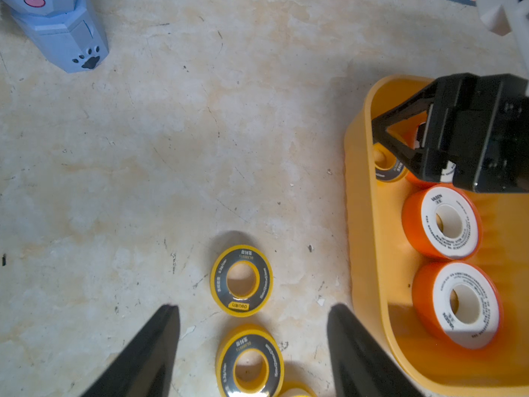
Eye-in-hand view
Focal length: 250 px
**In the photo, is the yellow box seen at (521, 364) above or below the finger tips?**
Below.

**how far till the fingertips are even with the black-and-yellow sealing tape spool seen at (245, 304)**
Approximately 8.0 centimeters.

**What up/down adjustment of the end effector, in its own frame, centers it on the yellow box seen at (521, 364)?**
12.4 centimeters down.

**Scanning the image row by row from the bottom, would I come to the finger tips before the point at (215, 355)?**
No.

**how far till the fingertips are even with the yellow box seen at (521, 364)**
Approximately 4.9 centimeters.

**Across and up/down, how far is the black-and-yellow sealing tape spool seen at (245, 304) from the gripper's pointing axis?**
1.1 centimeters to the left / 9.9 centimeters down.

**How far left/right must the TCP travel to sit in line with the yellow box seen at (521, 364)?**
20.5 centimeters to the right.

